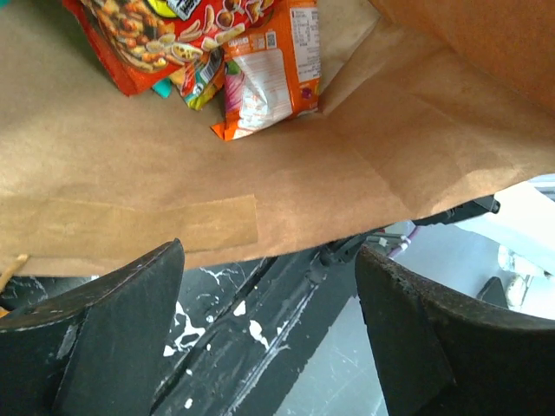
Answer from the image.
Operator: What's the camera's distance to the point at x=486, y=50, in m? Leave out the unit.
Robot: 0.228
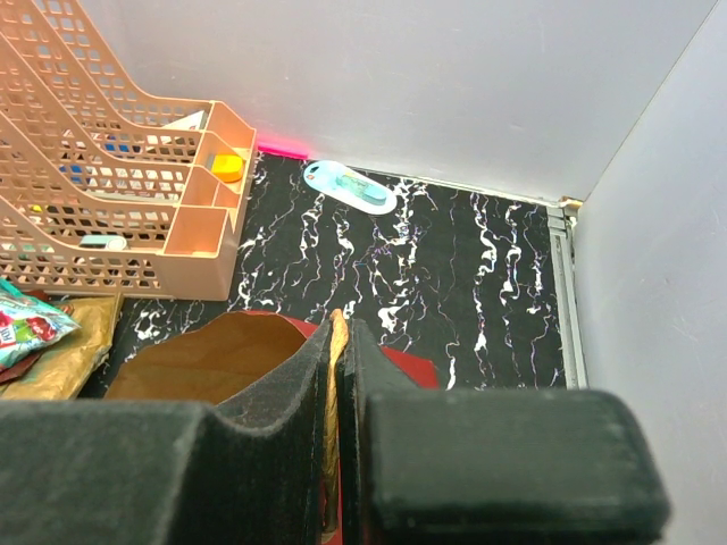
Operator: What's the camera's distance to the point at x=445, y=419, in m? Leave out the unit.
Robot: 0.034
